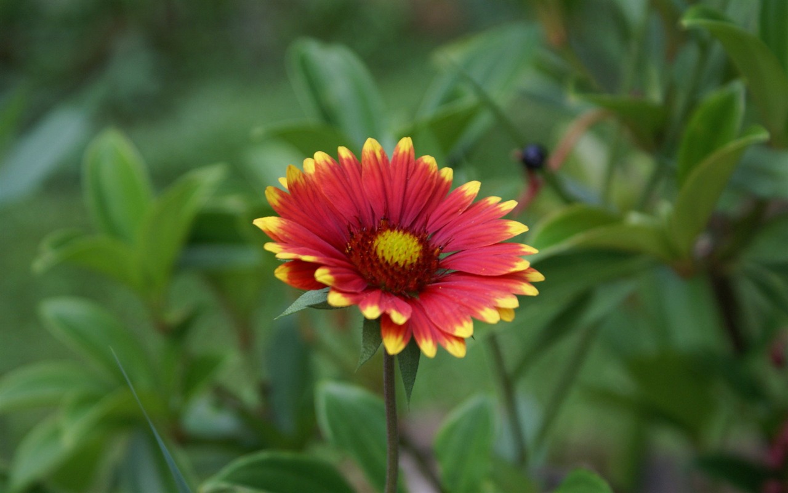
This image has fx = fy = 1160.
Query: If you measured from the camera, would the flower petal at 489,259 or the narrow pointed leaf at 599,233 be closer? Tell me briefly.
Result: The flower petal, it seems.
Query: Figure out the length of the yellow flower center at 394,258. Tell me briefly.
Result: Maybe 1.0 inches.
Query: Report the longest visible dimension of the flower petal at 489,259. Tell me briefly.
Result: Probably 0.9 inches.
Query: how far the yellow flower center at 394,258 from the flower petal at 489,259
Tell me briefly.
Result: Roughly 1.1 inches in a straight line.
